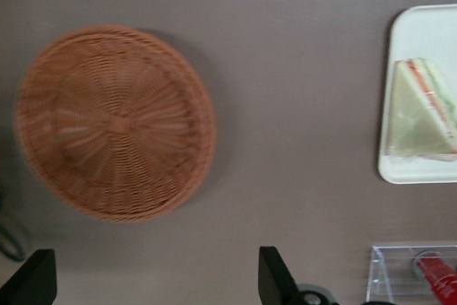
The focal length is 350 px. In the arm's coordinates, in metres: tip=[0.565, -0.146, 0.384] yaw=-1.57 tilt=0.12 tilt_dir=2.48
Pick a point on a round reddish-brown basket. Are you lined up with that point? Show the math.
Round reddish-brown basket: pixel (116, 123)
Where the gripper would land: (212, 110)
Gap right in the image ≈ -0.153 m
Gap up in the image ≈ -0.029 m
Image right, in the arm's axes = (cos(yaw), sin(yaw)) = (cos(-1.57), sin(-1.57)) = (0.001, -1.000)
Image up, in the arm's axes = (-sin(yaw), cos(yaw)) = (1.000, 0.001)
Move = gap right × image right + gap up × image up = -0.153 × (0.001, -1.000) + (-0.029) × (1.000, 0.001) = (-0.029, 0.153) m
New position = tip + move = (0.565, -0.146) + (-0.029, 0.153) = (0.536, 0.007) m
Length of the move = √((-0.029)² + 0.153²) = 0.156 m
Lined up (within 0.02 m)? 0.156 ≥ 0.02, so no
